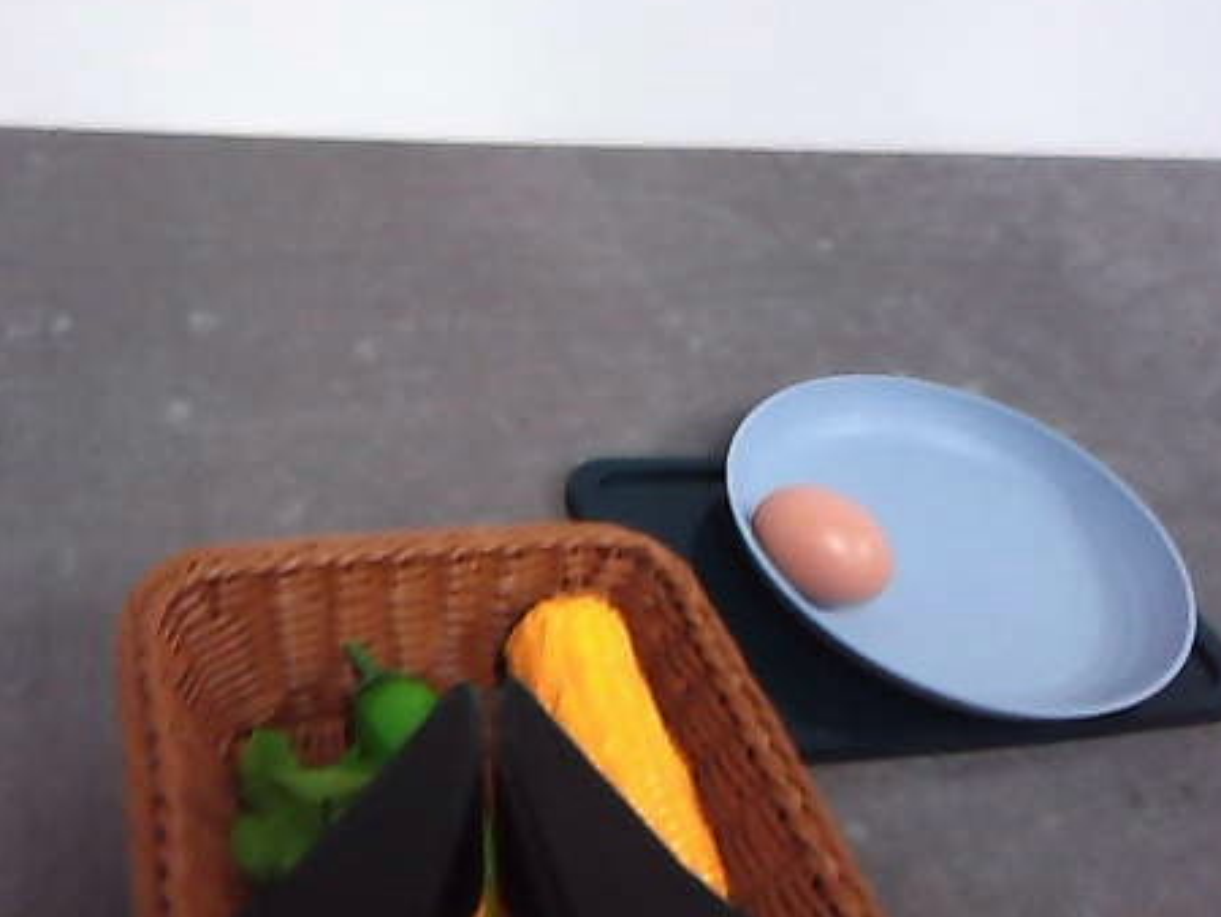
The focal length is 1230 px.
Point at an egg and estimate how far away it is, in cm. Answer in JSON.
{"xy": [828, 546], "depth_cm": 51.2}
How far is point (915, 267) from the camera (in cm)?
80.4
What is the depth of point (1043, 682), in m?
0.52
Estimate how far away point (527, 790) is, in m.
0.10
